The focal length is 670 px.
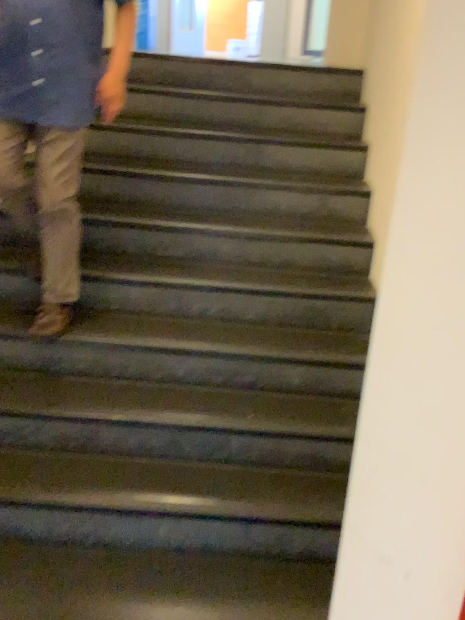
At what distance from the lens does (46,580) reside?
80.2 inches

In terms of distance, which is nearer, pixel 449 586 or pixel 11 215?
pixel 449 586

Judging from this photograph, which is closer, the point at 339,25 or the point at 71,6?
the point at 71,6

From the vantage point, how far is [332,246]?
288 centimetres

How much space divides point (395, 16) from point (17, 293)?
6.36ft

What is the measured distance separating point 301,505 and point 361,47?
2.78 metres

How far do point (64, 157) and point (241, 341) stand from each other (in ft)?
3.07

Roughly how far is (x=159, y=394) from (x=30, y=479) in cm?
53

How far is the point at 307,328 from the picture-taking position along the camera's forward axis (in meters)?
2.65

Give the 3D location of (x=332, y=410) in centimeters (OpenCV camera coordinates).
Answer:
(37, 37, 245)

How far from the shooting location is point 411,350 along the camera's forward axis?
87 cm

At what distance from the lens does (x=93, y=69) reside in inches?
91.5

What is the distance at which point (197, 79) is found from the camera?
3739mm

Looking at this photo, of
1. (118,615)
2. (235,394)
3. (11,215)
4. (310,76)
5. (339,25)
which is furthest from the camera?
(339,25)

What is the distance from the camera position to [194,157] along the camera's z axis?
10.6 feet

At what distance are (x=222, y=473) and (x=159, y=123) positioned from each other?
190cm

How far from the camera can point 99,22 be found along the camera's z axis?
7.64 feet

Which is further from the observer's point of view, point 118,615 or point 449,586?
point 118,615

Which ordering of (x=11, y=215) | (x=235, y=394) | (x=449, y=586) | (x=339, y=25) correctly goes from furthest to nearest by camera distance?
1. (x=339, y=25)
2. (x=11, y=215)
3. (x=235, y=394)
4. (x=449, y=586)

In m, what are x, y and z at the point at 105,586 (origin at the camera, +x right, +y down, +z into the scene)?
(-0.38, 0.84, 2.02)

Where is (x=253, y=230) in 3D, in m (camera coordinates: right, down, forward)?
(0.10, -0.35, 2.97)

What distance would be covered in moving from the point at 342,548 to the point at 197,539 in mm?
1203

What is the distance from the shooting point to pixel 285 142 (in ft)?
11.0
